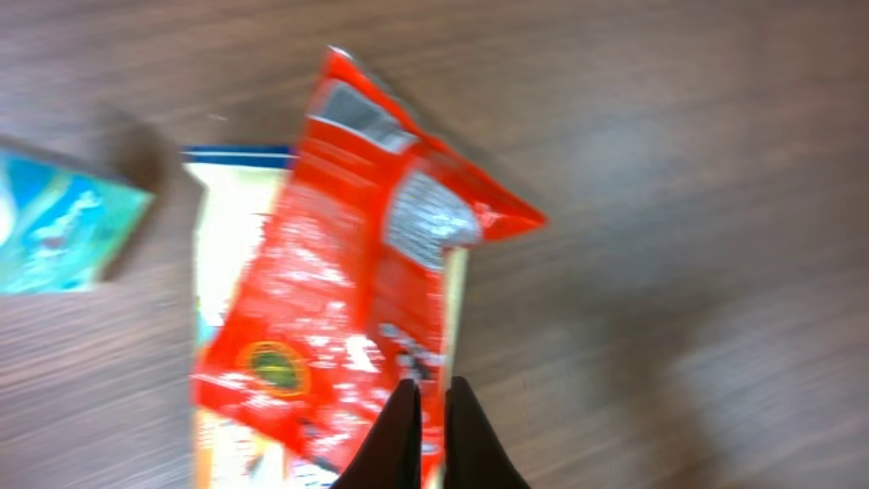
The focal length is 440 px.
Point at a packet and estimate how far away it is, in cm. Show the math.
Location: (333, 332)
Endpoints: (302, 455), (435, 137)
Apparent size = sqrt((435 - 302)^2 + (455 - 137)^2) = 345 px
True size ≈ 14.5 cm
Depth = focal length * true size / apparent size = 440 * 14.5 / 345 = 18.5 cm
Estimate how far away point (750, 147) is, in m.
0.286
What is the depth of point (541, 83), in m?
0.241
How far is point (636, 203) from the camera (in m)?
0.269
